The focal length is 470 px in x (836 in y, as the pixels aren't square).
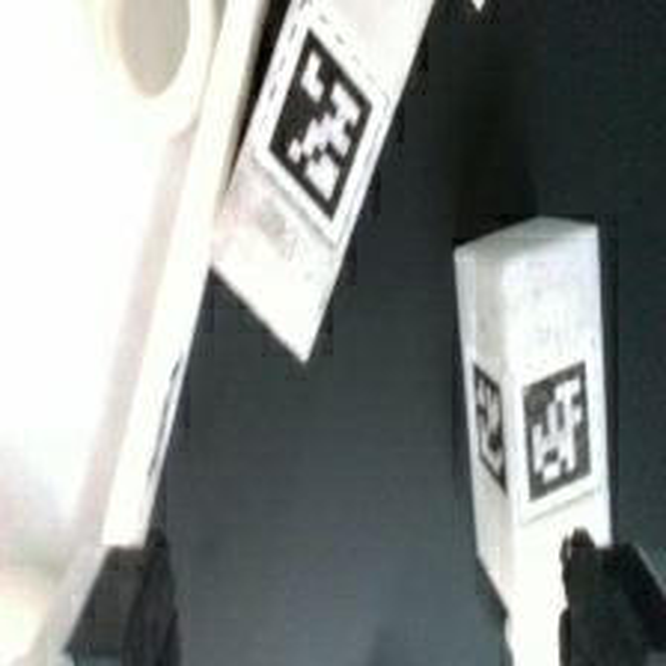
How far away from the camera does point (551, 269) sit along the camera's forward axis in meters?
0.130

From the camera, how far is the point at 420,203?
15.3 cm

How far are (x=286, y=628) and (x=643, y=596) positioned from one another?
0.115 meters

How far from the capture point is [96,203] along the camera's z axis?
0.452 feet

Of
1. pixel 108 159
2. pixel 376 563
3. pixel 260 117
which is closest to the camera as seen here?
pixel 260 117

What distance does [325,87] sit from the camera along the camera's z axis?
0.385 feet

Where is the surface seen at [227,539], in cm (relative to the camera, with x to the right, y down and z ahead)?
(-3.6, 3.9, 15.4)

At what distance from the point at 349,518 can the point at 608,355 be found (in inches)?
3.86

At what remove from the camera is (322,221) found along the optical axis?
120 mm

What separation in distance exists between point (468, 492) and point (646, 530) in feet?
0.241

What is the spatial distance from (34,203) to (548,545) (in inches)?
6.28

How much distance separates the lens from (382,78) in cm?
11.9

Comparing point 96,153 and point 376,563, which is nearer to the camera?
point 96,153

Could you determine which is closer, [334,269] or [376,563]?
[334,269]

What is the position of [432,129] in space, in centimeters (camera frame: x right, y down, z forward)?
(3.1, -3.6, 15.1)

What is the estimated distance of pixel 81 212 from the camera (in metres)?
0.137

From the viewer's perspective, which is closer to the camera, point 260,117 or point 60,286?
point 260,117

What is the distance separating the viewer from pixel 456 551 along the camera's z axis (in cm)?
16.7

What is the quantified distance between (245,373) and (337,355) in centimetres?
3.0

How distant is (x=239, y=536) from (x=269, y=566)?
0.038ft

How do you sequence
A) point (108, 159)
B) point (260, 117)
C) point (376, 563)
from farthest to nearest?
point (376, 563) > point (108, 159) > point (260, 117)

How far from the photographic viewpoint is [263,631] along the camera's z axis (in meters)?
0.159

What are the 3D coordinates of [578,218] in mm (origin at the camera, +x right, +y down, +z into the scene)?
(83, -21, 162)
